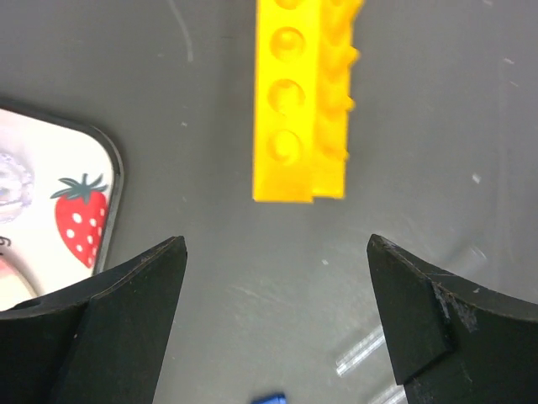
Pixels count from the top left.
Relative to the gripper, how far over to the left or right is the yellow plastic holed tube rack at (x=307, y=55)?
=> 1.9 centimeters right
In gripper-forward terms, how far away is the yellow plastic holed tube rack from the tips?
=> 12.0 centimeters
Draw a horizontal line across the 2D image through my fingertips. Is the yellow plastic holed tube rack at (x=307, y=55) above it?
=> yes
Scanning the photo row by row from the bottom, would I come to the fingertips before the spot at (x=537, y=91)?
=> yes
